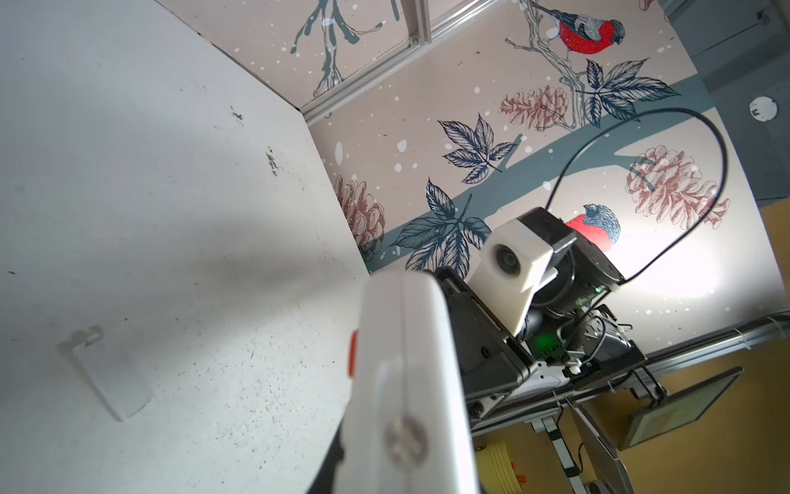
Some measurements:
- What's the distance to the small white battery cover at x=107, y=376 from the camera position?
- around 19.8 cm
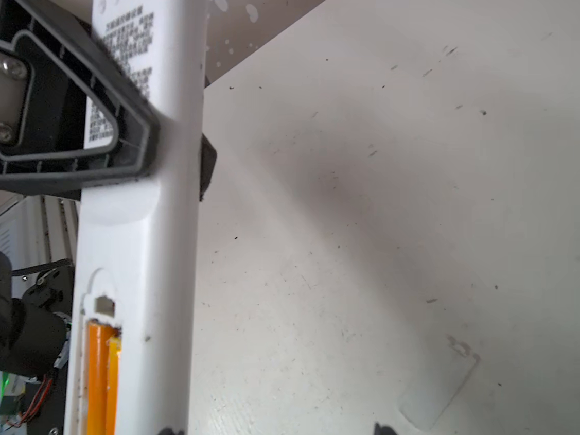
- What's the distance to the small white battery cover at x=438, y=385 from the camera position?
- around 24.7 cm
